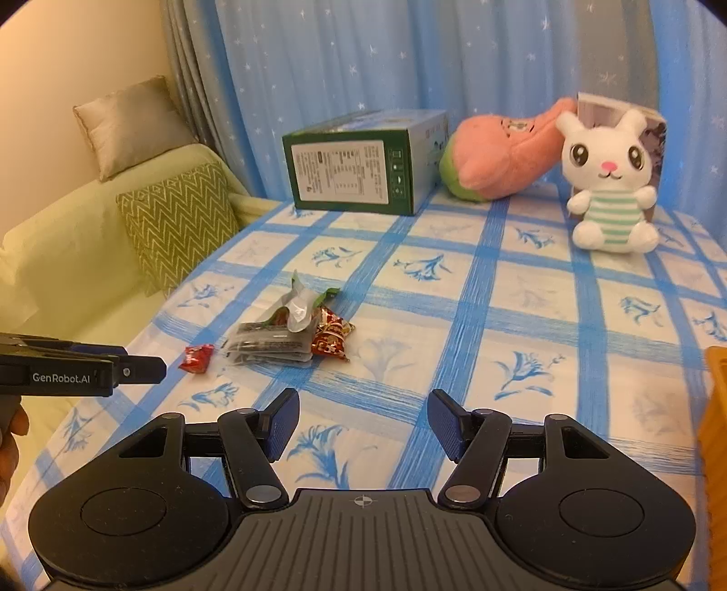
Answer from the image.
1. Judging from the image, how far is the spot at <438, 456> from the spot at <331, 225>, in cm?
35 cm
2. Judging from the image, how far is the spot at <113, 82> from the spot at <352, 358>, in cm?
155 cm
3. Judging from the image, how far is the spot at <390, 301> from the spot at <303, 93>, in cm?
89 cm
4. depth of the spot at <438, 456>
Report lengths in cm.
20 cm
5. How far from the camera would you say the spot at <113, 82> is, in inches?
35 in
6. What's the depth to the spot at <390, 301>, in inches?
13 in
